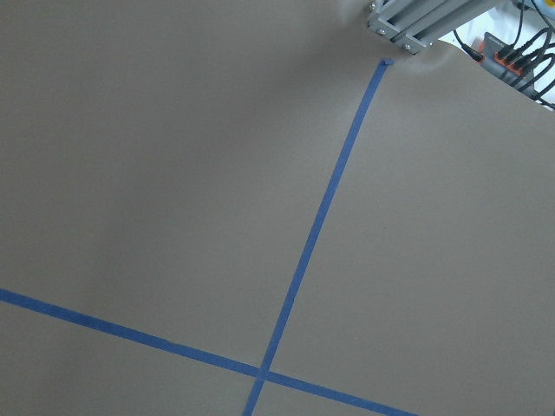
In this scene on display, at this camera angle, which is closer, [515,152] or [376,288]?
[376,288]

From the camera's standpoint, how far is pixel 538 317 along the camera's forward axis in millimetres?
497

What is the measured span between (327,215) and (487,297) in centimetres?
22.7

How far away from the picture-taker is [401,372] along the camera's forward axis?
44.9 cm

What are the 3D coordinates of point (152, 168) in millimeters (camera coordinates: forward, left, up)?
(373, 116, 39)

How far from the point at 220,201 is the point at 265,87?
12.1 cm

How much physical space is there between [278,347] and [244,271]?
8.7cm

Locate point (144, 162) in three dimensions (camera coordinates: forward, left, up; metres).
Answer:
(0.371, 0.123, 0.044)

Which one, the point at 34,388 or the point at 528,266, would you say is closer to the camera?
the point at 34,388

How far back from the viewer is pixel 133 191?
369mm

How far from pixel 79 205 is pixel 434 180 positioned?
1.196 ft

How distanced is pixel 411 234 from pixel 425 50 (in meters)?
0.20

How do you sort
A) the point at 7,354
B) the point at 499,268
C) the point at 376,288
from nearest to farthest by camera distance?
the point at 7,354 → the point at 376,288 → the point at 499,268

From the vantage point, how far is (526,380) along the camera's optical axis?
49.5 centimetres

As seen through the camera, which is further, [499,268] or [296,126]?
[499,268]

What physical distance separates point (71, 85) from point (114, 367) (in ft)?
0.84

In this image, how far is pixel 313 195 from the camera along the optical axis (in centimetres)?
41.5

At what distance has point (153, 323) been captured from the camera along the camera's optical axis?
0.38 m

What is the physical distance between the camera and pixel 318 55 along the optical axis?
41.1cm

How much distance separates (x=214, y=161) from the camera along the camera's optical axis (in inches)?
15.28

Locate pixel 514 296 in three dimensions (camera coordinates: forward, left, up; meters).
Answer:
(0.487, -0.286, -0.105)

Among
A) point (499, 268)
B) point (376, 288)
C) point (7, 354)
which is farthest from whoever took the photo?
point (499, 268)

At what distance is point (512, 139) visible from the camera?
477 millimetres
